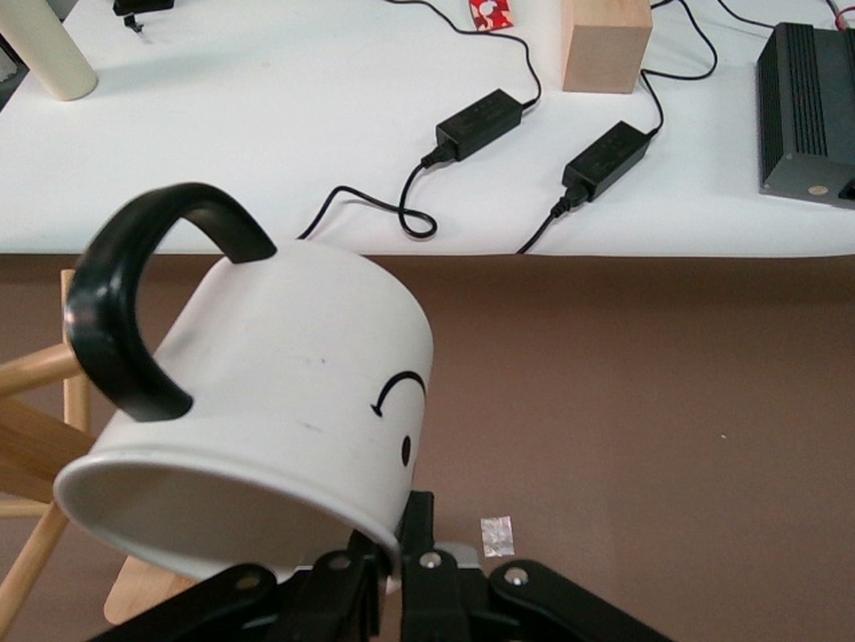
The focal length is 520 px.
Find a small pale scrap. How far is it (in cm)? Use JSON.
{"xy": [497, 534], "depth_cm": 42.1}
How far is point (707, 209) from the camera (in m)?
0.595
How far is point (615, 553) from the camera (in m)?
0.410
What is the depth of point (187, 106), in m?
0.728
